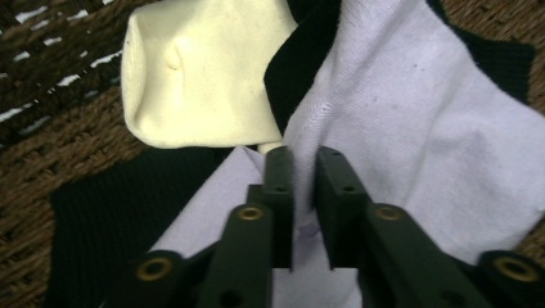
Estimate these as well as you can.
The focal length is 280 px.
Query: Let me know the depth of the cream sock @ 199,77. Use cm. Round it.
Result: 13
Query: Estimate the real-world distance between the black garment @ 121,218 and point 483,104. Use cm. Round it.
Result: 17
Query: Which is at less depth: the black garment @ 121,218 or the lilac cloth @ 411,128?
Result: lilac cloth
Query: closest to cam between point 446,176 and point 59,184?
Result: point 446,176
